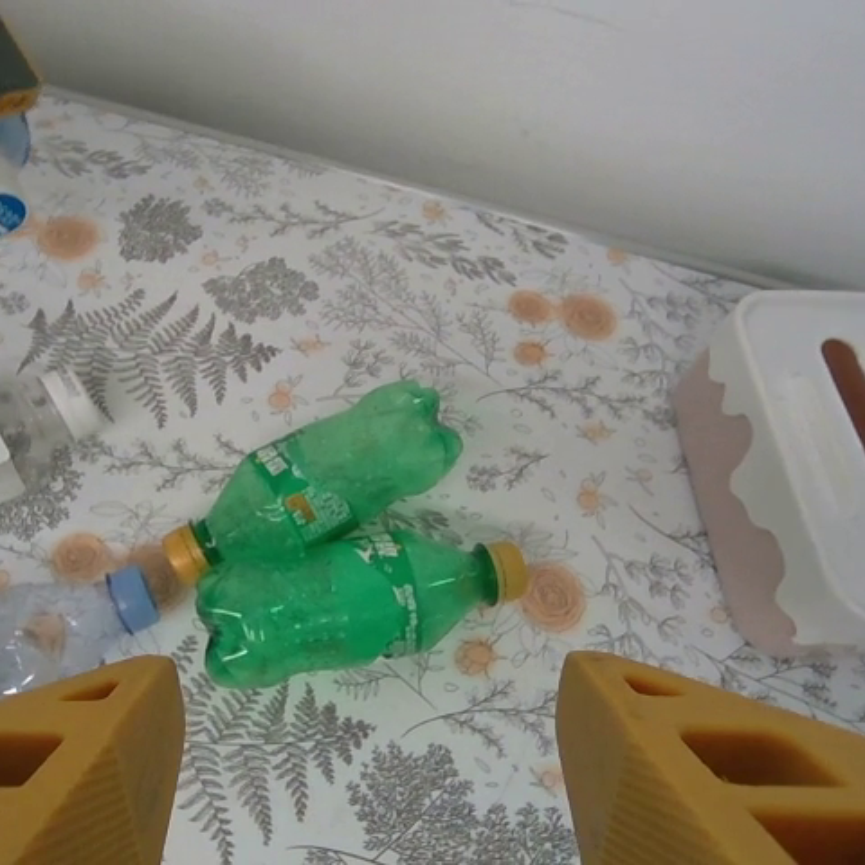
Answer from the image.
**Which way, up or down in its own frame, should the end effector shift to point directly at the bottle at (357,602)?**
Shift down.

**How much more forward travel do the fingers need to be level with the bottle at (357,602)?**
Close to 19 cm.

